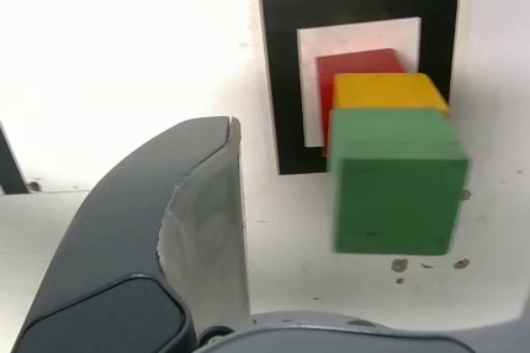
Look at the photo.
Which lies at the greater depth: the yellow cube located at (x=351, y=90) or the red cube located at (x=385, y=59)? The red cube.
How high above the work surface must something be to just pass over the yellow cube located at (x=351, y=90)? About 71 mm.
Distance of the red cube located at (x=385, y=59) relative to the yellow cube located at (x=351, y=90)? About 53 mm.
